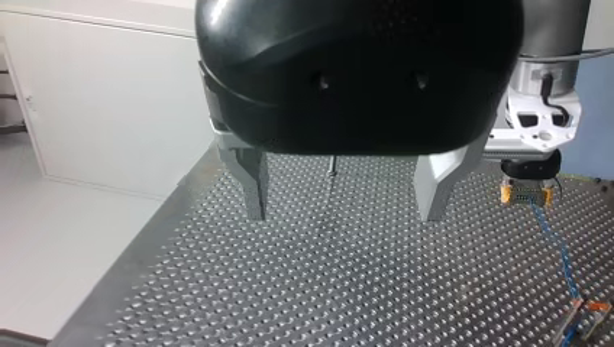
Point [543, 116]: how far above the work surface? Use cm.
24.2 cm
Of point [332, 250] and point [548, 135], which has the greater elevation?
Point [548, 135]
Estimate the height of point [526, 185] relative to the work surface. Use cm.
13.0 cm
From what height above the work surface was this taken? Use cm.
44.5 cm
